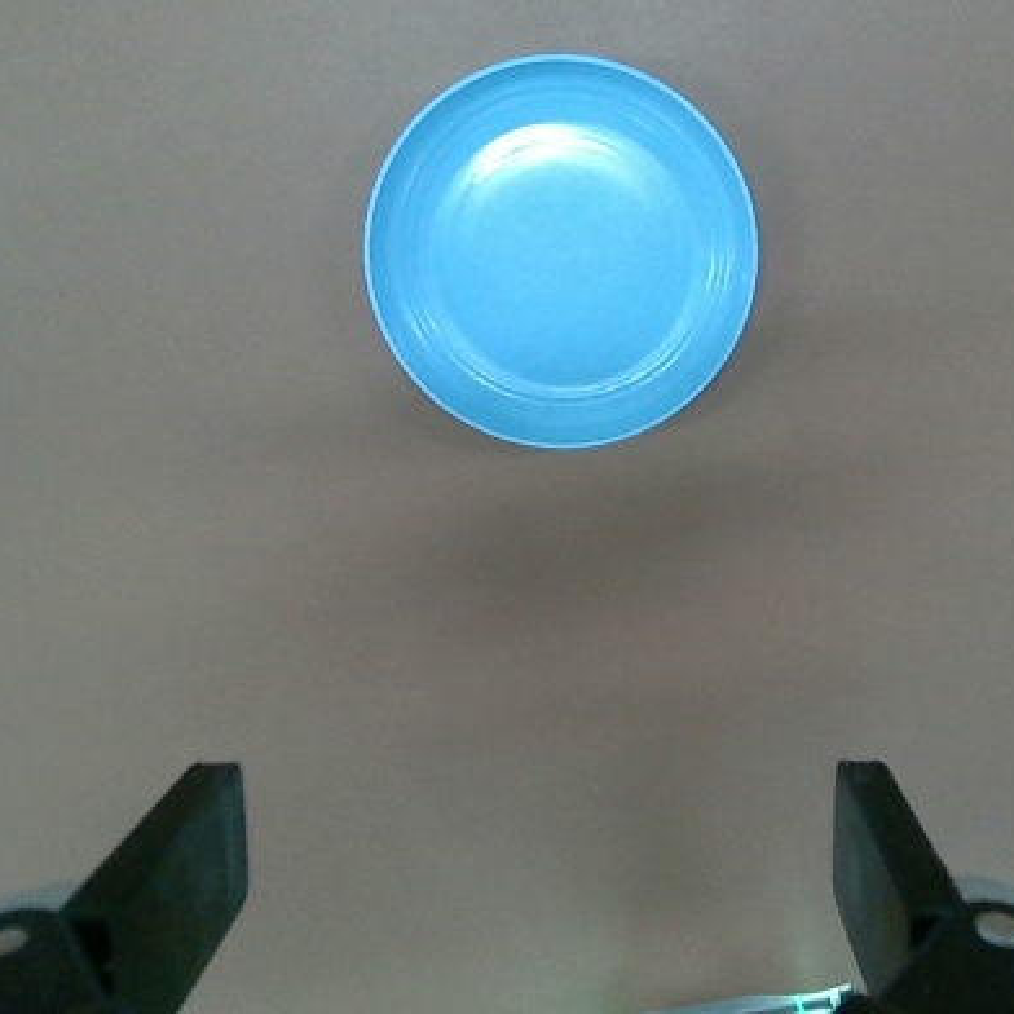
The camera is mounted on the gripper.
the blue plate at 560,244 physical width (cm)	19.6
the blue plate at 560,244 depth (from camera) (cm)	51.8
